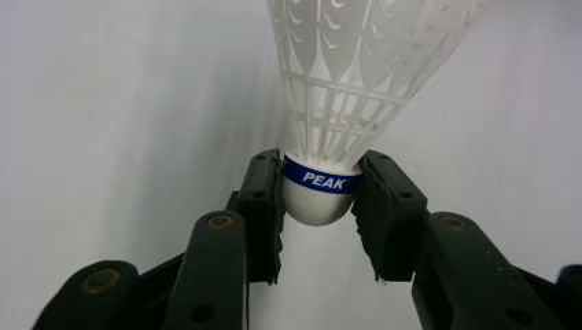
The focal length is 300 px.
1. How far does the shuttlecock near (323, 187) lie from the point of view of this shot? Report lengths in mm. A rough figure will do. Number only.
82
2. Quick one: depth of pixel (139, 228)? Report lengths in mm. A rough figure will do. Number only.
185
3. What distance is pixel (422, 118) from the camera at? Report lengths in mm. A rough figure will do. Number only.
185
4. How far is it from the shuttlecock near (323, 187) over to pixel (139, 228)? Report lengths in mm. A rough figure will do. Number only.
150
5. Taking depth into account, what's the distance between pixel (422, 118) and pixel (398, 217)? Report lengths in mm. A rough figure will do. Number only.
135
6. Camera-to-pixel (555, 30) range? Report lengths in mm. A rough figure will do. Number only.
185
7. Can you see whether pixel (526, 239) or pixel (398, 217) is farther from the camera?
pixel (526, 239)
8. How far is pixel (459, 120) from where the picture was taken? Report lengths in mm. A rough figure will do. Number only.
185
